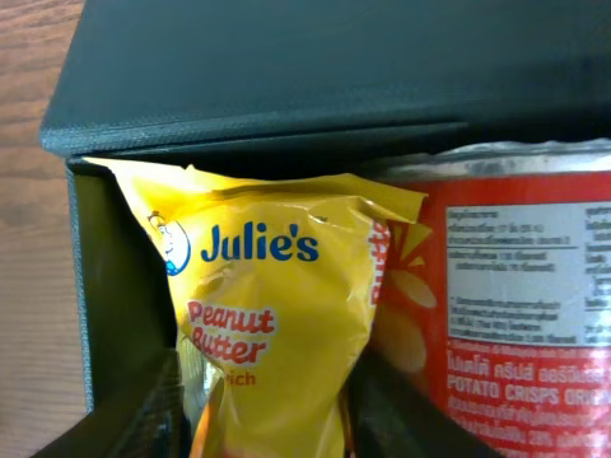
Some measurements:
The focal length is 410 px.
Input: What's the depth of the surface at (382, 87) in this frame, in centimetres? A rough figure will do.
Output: roughly 6 cm
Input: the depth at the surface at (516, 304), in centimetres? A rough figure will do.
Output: roughly 7 cm
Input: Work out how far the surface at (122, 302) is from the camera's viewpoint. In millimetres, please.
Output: roughly 89 mm
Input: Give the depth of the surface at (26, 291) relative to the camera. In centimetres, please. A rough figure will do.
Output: roughly 18 cm
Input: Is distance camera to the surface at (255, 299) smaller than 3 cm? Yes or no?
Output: no
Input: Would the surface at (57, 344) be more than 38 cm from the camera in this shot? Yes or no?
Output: no
